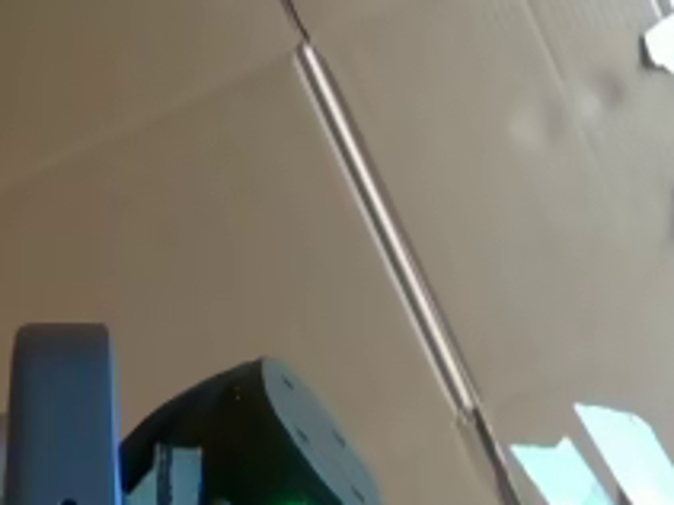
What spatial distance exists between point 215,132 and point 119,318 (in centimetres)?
20.0

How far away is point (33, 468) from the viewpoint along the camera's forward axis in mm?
80

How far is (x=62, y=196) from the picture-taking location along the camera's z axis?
3.155 ft

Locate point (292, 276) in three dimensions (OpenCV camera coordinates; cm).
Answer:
(-4.5, 2.2, 99.5)

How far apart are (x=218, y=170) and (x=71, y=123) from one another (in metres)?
0.14

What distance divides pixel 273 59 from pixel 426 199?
189mm

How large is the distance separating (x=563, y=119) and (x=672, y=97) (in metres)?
0.09

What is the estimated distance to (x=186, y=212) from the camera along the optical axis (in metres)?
0.98

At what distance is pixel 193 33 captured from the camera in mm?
947

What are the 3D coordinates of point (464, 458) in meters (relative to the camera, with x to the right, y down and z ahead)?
(0.111, 0.191, 1.039)

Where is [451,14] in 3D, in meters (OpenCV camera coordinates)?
(0.097, -0.213, 0.967)

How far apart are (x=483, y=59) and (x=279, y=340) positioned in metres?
0.32

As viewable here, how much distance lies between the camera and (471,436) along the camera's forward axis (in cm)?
103.6

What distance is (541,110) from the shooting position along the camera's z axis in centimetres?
99.0

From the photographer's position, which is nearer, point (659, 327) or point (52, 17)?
point (52, 17)

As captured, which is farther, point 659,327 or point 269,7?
point 659,327

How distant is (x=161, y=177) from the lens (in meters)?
0.97

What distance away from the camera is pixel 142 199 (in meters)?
0.97

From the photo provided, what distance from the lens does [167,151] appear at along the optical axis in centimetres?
96.4

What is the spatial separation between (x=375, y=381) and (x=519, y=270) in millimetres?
165
